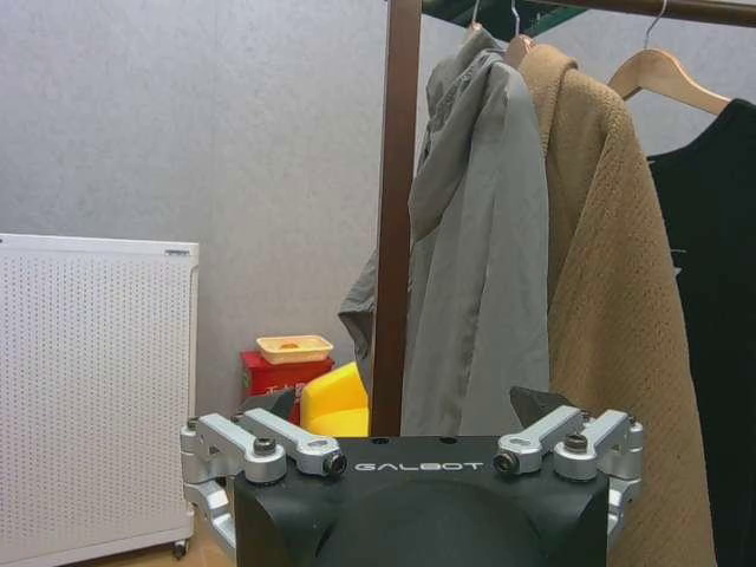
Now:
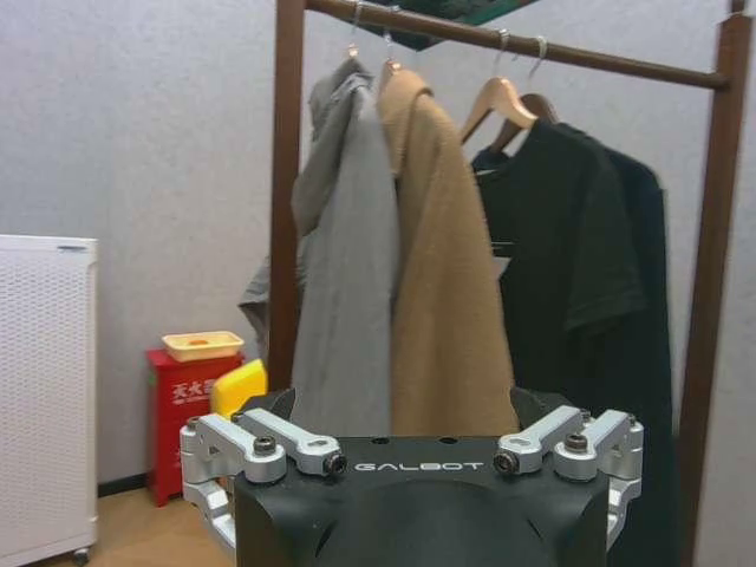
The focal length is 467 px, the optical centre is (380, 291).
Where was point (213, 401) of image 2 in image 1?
[302, 404]
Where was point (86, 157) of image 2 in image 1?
[191, 165]
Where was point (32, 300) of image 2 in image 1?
[141, 301]
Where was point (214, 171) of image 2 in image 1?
[308, 176]
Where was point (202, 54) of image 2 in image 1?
[299, 61]
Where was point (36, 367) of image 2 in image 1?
[143, 365]
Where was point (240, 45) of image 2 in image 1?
[335, 49]
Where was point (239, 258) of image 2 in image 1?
[330, 262]
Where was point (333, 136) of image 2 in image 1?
[462, 122]
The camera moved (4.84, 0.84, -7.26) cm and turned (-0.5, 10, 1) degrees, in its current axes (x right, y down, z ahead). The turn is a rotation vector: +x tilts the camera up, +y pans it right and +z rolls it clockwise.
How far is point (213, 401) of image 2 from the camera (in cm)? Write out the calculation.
In image 1: (302, 404)
Lens distortion: small
With the camera's turn undone = (302, 404) rotated by (0.5, -10, -1) degrees = (217, 407)
Parallax in y = 407 - 401 = 6 px, too small to triangulate
Depth ~ 197.8 cm
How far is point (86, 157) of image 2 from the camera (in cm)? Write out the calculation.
In image 1: (191, 165)
Lens distortion: small
With the camera's turn undone = (191, 165) rotated by (0.5, -10, -1) degrees = (85, 153)
Parallax in y = 153 - 157 = -4 px, too small to triangulate
Depth ~ 171.5 cm
